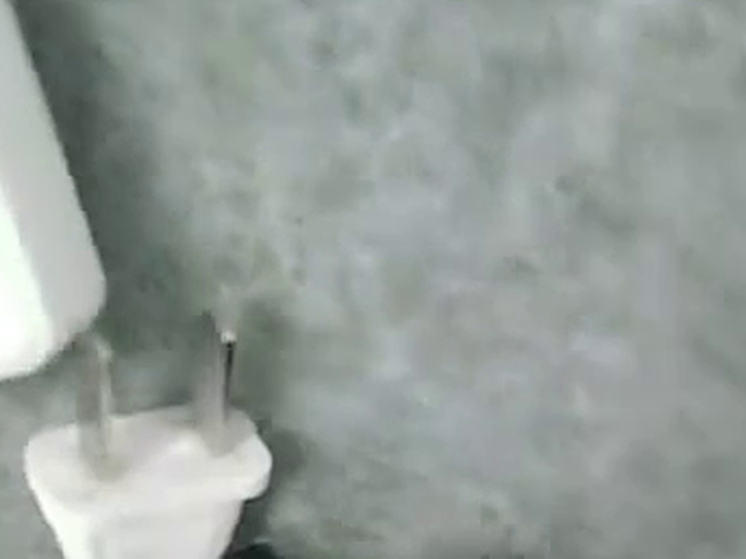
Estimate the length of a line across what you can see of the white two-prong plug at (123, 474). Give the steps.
Real size ≈ 2.6 cm
Endpoints: (41, 512), (249, 417)
Apparent size = √((249 - 41)² + (512 - 417)²) = 229 px
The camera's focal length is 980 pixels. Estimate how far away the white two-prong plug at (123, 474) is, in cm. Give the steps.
Depth = focal length · real size / apparent size = 980 · 2.6 / 229 = 11.1 cm
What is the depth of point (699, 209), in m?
0.102
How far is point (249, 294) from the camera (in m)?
0.107
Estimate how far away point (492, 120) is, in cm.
9.8
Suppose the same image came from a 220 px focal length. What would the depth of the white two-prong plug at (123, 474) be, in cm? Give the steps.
Depth = focal length · real size / apparent size = 220 · 2.6 / 229 = 2.5 cm
